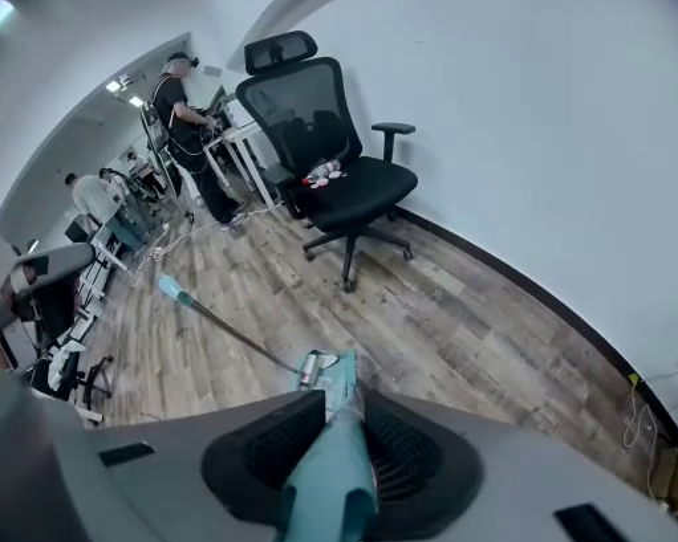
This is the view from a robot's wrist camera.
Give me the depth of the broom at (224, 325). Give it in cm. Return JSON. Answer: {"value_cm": 42.4}
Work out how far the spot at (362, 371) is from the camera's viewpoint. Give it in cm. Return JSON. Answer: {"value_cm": 79.1}
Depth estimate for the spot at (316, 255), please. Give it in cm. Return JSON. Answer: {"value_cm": 132.9}
